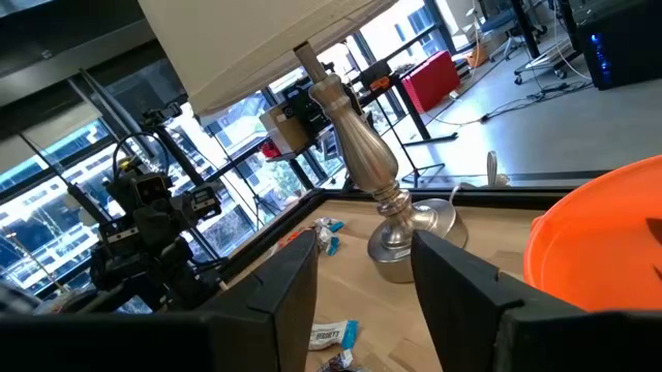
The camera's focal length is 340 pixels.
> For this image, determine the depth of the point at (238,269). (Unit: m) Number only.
0.76
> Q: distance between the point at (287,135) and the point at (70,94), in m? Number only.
2.34
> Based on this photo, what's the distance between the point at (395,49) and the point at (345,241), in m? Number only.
4.36
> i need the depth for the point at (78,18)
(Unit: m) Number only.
3.11
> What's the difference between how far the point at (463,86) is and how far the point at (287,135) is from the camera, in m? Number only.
1.99
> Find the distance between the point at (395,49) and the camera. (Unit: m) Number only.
4.43
